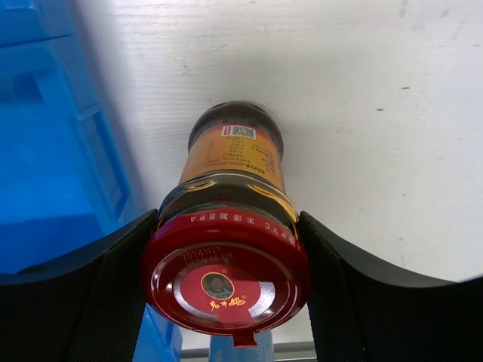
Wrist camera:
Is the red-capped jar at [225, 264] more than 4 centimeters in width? Yes.
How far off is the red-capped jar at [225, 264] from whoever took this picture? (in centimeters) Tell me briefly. It's about 10.3 centimeters away.
